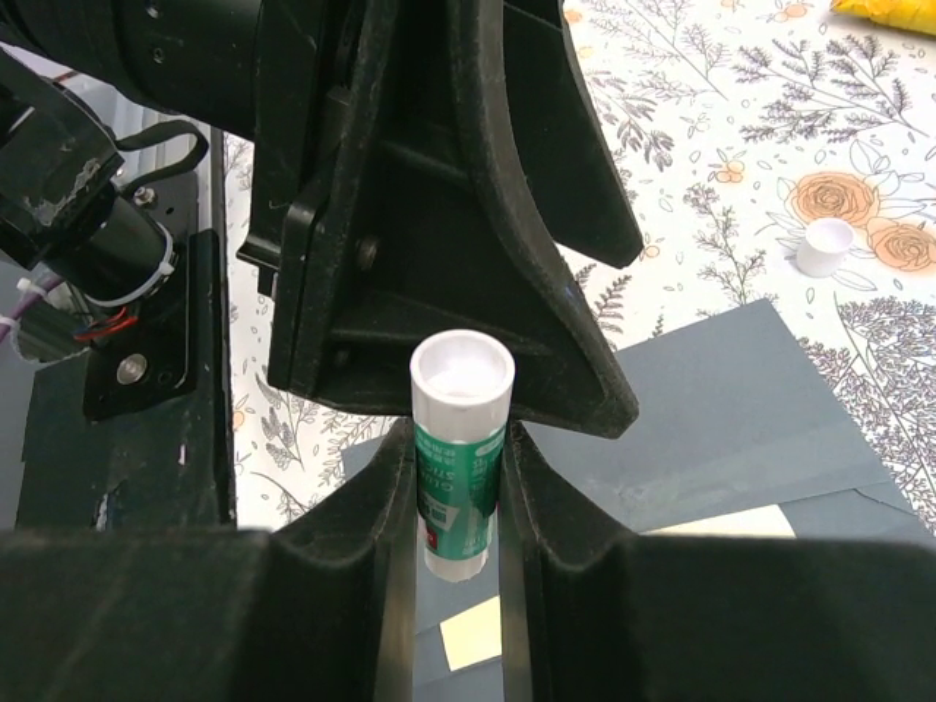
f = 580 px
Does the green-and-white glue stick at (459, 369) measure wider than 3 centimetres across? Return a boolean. False
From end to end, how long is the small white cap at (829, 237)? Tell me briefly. From one end to the other, the small white cap at (829, 237) is roughly 2.7 centimetres.
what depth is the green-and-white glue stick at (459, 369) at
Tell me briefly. Looking through the camera, the green-and-white glue stick at (459, 369) is about 10.9 centimetres away.
